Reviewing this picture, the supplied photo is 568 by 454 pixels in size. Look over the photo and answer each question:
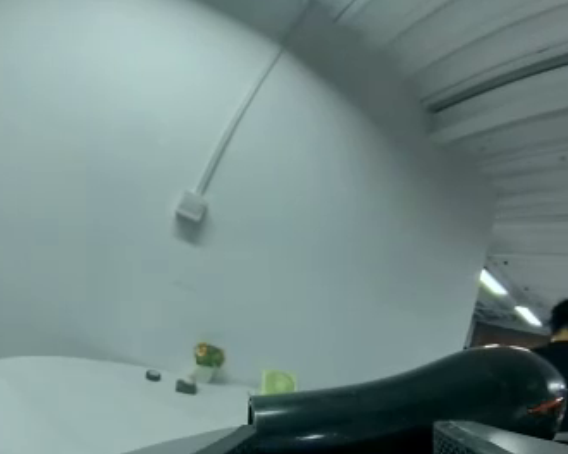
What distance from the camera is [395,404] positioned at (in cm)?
7.7

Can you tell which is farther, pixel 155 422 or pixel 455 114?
pixel 455 114

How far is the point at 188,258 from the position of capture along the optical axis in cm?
93.6

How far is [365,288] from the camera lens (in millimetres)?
1209

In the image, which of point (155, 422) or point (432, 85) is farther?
point (432, 85)

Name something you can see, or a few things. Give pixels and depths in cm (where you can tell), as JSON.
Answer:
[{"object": "table", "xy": [59, 401]}, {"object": "long black barrel", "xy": [386, 413], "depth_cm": 7.5}]

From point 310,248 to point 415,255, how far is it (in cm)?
68.2

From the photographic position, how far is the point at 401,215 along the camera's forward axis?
1337 mm

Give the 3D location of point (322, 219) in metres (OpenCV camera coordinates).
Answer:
(0.167, -0.037, 1.153)

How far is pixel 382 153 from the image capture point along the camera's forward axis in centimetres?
132.1

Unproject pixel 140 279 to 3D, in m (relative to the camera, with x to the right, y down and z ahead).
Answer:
(-0.502, 0.158, 0.868)

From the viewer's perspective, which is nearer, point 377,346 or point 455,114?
point 377,346

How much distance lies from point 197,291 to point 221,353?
0.797 feet

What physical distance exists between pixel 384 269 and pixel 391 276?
6.4cm

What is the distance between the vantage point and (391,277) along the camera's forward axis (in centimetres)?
127.6

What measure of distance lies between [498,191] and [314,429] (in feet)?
8.121

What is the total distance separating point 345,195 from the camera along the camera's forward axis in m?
1.210

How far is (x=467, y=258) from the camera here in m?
1.576
